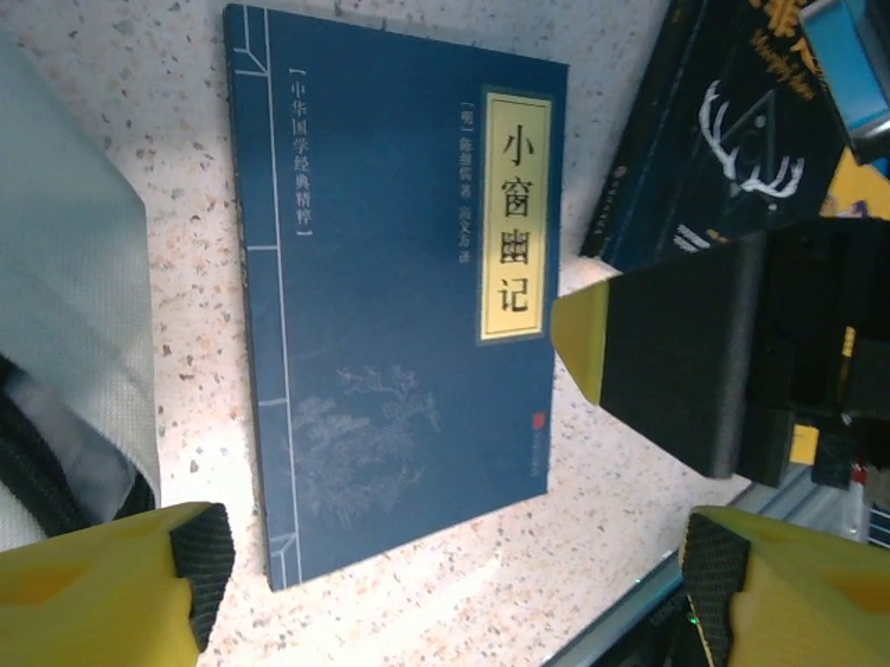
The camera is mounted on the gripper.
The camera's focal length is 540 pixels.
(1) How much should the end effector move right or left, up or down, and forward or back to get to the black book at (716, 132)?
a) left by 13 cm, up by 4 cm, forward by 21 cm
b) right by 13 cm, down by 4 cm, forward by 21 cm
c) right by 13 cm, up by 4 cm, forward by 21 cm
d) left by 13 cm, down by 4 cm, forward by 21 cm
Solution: c
